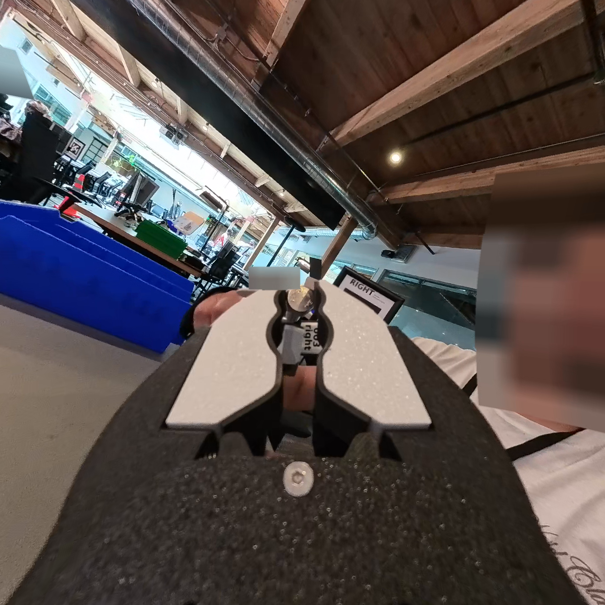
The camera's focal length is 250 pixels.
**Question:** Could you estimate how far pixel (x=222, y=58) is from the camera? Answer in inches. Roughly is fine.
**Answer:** 120

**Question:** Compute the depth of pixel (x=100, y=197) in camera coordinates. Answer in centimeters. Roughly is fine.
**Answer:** 481

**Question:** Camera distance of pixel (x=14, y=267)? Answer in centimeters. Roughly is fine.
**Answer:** 33

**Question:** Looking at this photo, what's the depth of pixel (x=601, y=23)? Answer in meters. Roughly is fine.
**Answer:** 1.54

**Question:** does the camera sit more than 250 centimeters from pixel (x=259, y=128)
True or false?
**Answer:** True.

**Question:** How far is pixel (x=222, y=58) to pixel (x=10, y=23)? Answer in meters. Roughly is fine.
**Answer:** 4.91

